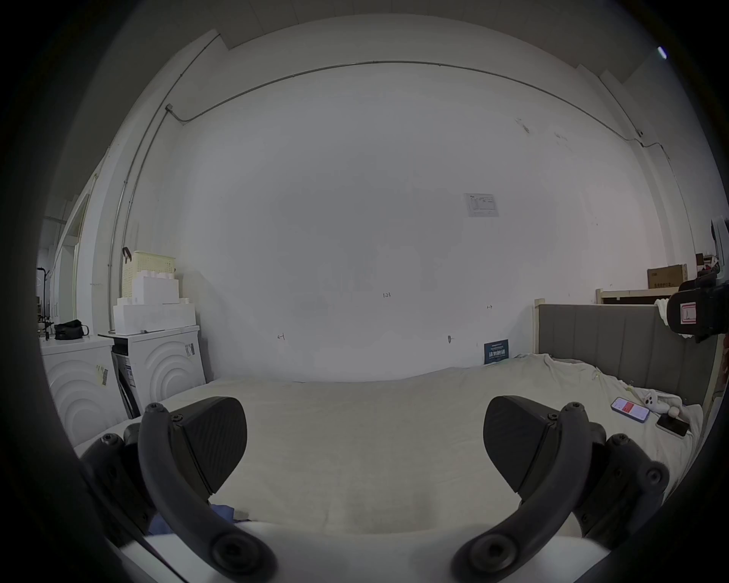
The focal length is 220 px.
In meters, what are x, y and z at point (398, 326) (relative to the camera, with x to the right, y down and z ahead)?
(0.180, 0.191, 1.166)

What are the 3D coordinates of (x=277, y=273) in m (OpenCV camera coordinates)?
(-0.530, -0.116, 1.224)

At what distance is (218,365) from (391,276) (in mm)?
1316

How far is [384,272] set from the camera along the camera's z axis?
1.184m

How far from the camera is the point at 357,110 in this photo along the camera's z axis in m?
1.229

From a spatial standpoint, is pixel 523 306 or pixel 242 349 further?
pixel 242 349

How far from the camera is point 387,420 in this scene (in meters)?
0.664

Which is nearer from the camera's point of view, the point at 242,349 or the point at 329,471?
the point at 329,471

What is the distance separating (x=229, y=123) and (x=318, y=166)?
47.08 inches

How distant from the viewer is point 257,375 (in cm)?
120.4

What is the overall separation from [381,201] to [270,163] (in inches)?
33.70

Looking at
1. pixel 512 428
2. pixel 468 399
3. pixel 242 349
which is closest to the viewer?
pixel 512 428

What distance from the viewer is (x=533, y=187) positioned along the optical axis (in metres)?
1.135

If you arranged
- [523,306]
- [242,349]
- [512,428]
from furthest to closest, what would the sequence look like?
[242,349], [523,306], [512,428]

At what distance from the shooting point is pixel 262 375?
120.0cm

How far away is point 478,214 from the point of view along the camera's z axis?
116.2cm

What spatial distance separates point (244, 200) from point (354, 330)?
45.50 inches

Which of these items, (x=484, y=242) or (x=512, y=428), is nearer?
(x=512, y=428)

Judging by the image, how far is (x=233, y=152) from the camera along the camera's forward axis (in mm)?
1284

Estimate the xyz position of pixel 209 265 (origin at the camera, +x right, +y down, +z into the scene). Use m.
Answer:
(-1.112, -0.188, 1.264)

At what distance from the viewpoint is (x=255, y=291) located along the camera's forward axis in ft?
4.035

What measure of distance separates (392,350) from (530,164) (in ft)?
5.693

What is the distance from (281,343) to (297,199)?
35.20 inches
